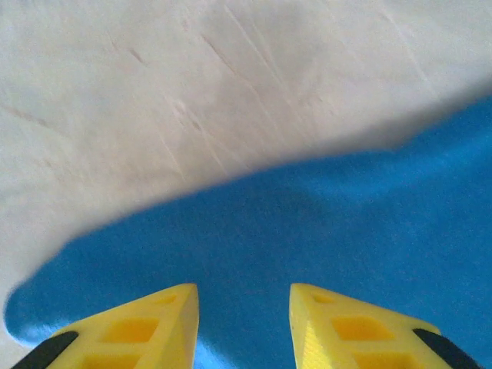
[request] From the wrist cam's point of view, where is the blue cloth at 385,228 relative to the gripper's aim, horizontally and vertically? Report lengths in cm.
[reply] In the plane at right angles to the fingers, the tool must move to align with the blue cloth at 385,228 by 5.4 centimetres right and 0.7 centimetres up.
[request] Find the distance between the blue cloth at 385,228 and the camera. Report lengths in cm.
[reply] From the look of it, the blue cloth at 385,228 is 11.5 centimetres from the camera.
